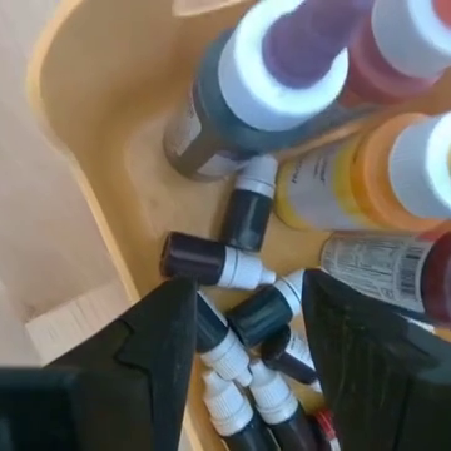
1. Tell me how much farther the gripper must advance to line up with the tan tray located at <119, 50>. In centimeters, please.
3.9 cm from the fingertips.
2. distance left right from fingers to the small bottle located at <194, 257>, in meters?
About 0.017 m to the left, I think.
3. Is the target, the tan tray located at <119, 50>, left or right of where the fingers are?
Looks like left.
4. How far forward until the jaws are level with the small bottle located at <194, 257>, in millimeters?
57 mm ahead.
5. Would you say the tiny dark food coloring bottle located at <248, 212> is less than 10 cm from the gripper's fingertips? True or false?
True
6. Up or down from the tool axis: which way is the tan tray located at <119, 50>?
Shift up.
